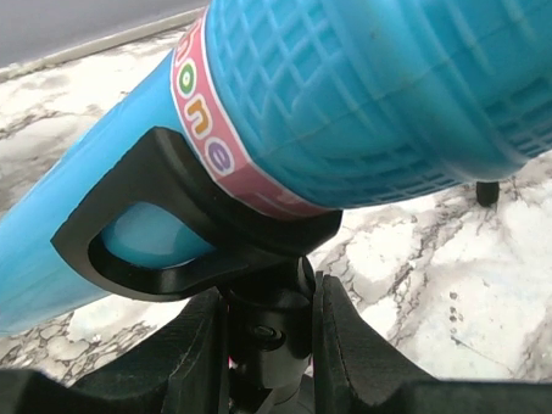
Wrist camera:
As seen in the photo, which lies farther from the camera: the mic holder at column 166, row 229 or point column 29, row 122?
Point column 29, row 122
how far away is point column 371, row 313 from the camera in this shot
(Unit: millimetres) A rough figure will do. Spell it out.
Three hundred twenty-four millimetres
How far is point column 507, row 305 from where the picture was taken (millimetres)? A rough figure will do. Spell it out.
Three hundred thirty millimetres
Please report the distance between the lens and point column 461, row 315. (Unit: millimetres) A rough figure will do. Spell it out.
Three hundred twenty-four millimetres
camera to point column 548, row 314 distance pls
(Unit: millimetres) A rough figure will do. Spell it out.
Three hundred twenty-six millimetres
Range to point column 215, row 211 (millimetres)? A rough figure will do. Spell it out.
Seventy-seven millimetres
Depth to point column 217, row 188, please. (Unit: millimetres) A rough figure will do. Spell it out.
Seventy-seven millimetres
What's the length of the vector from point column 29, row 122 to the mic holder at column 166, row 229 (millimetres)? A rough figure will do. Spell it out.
Four hundred twenty-two millimetres
